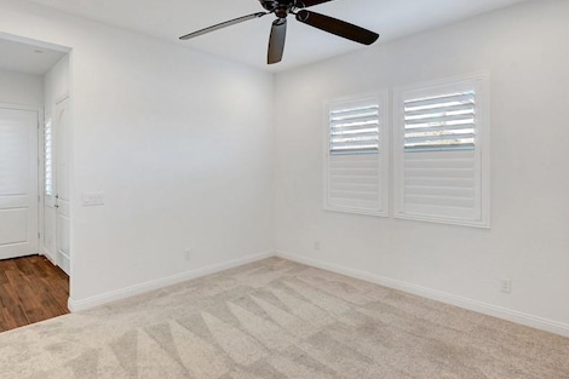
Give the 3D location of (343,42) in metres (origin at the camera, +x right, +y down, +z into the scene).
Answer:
(0.66, -1.68, 3.89)

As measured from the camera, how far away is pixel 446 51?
353 centimetres

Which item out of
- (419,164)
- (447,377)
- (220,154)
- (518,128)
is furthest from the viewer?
(220,154)

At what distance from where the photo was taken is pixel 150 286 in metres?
3.82

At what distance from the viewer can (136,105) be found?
3596 millimetres

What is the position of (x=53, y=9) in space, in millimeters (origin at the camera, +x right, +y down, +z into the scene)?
(-2118, -1655, 2900)

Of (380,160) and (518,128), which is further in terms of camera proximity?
(380,160)

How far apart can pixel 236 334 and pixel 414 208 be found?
2.26 meters

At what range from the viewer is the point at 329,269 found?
4650 mm

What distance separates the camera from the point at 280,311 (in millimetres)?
3372

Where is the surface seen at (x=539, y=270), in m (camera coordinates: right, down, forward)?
(2.17, 0.68, 3.18)

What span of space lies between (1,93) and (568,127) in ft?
22.0

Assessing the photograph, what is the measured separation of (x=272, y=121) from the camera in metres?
5.21

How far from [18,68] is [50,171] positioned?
5.11 feet

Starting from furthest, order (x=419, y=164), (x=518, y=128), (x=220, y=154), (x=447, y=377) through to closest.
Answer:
1. (x=220, y=154)
2. (x=419, y=164)
3. (x=518, y=128)
4. (x=447, y=377)

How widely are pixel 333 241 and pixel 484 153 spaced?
2.05 meters

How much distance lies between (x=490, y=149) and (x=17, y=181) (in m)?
6.14

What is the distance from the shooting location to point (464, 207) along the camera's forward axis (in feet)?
11.5

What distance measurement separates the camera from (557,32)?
9.66 feet

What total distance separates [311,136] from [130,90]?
2412 millimetres

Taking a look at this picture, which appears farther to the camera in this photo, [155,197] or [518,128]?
[155,197]

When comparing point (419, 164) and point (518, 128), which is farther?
point (419, 164)

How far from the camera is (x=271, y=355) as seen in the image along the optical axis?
263cm
